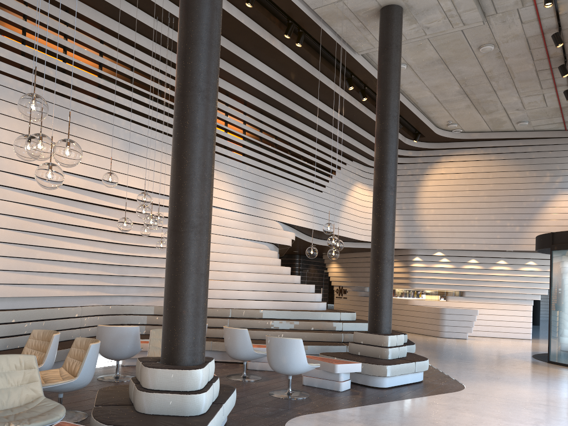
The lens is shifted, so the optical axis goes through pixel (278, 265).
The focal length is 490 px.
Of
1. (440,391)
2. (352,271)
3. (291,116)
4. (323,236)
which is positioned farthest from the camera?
(352,271)

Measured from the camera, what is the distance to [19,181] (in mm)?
6435

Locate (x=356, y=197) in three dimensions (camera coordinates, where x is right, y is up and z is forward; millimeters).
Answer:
(2381, 2096, 14916)

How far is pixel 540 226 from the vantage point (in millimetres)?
14080

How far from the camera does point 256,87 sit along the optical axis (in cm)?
1004

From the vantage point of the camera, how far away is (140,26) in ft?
25.5

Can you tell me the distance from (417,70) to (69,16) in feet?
22.8

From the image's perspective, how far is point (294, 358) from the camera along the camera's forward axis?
6053mm

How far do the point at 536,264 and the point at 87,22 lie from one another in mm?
13725

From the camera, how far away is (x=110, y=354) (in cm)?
662

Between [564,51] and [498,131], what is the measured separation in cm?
491

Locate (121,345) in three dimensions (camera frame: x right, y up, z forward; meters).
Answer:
(-2.13, -1.08, 6.62)

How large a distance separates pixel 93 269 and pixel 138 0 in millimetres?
4208

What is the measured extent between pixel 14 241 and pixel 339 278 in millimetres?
14240

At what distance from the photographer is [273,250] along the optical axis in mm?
10963

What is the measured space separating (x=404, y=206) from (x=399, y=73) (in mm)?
7951

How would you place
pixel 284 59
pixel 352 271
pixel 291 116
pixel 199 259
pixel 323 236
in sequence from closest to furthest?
pixel 199 259 → pixel 284 59 → pixel 291 116 → pixel 323 236 → pixel 352 271

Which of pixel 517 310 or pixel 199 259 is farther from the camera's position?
pixel 517 310

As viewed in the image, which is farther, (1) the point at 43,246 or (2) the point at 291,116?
(2) the point at 291,116

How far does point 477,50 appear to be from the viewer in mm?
9536

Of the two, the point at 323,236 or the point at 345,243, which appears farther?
the point at 345,243

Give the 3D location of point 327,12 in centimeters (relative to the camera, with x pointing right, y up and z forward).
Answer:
(83, 425, 821)

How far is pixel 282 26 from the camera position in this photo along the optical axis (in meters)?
8.74
